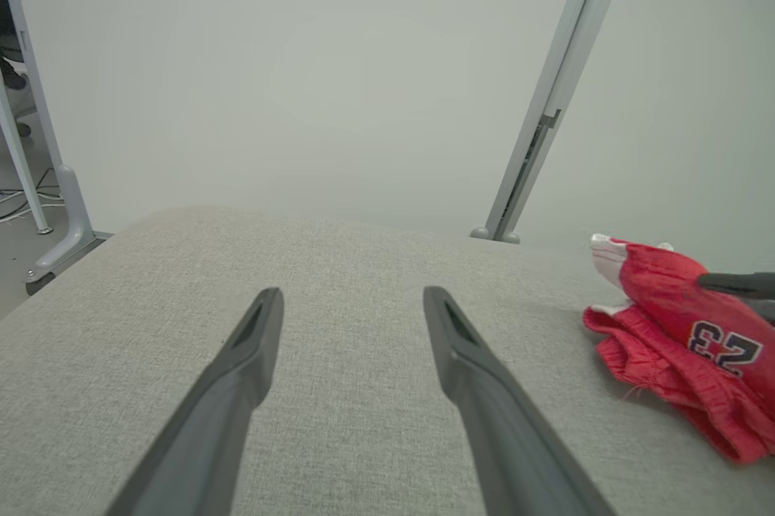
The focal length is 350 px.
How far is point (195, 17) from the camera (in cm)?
58.9
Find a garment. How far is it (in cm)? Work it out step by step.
Pixel: (693, 357)
Endpoints: (670, 404), (743, 301)
Size in the image = √((743 - 670)² + (404 - 301)²) = 126 px
Real size ≈ 7.8 cm
Depth = focal length · real size / size in the image = 350 · 7.8 / 126 = 21.7 cm
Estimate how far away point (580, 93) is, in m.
0.642
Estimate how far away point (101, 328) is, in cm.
25.4
